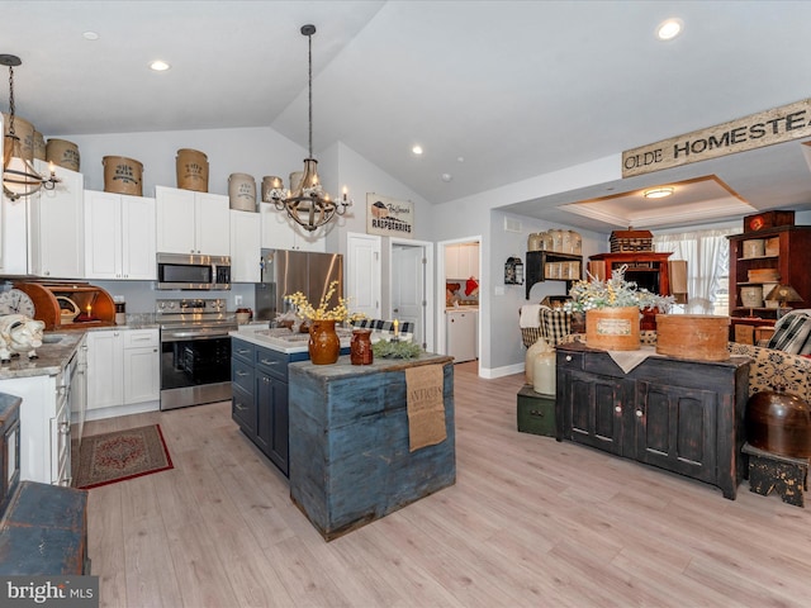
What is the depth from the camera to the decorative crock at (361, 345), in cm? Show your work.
Edge pixels: (361, 328), (361, 365)
Actual span across the line of sight ≈ 20.5 cm
Span in pixels = 365 − 328 = 37 px
Focal length ≈ 380 px
Distance = focal length × actual span / span in pixels = 380 × 20.5 / 37 = 210.5 cm
